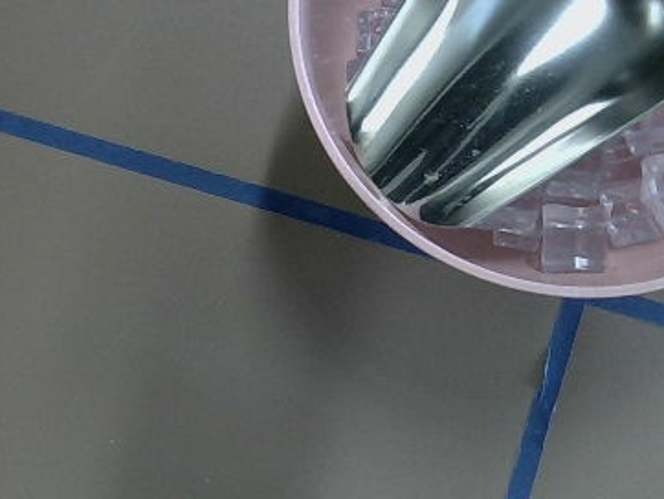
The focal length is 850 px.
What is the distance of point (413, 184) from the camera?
0.329 m

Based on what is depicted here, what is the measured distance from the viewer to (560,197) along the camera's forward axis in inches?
13.15

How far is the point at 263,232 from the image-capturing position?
388 millimetres

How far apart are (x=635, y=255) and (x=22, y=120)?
0.277 m

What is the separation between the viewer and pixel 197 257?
1.269 feet

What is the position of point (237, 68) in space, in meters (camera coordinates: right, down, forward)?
(-0.044, -0.083, 0.397)

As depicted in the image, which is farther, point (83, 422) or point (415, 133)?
point (83, 422)

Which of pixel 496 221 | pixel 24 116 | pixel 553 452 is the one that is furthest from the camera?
pixel 24 116

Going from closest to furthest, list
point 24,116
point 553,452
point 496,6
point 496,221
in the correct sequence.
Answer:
point 496,6
point 496,221
point 553,452
point 24,116

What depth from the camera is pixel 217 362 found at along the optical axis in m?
0.381

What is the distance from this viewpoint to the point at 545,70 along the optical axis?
0.316 m

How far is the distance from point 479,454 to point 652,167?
0.142 m

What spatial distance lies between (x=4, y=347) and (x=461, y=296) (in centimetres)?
20.9

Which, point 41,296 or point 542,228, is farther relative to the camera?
point 41,296

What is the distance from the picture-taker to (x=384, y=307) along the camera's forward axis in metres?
0.382

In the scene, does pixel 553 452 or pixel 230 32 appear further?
pixel 230 32

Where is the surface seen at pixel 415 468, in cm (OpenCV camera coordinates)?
(3.7, 9.8, 37.3)

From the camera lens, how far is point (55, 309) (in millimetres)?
386

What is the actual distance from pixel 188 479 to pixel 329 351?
0.280ft

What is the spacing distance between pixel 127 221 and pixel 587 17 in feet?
0.703

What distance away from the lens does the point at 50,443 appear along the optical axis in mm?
379

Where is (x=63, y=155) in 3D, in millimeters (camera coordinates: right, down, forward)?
(-124, -43, 394)

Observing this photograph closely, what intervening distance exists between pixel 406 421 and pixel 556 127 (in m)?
0.145
